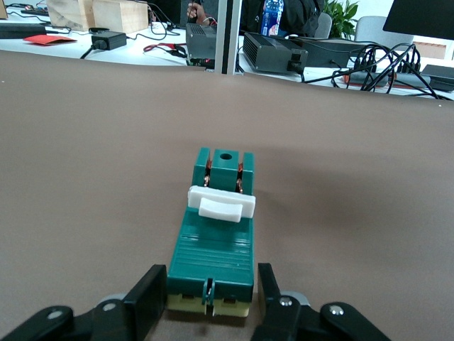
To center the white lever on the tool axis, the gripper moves one centimetre to the right and five centimetres up.
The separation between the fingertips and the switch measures three centimetres.
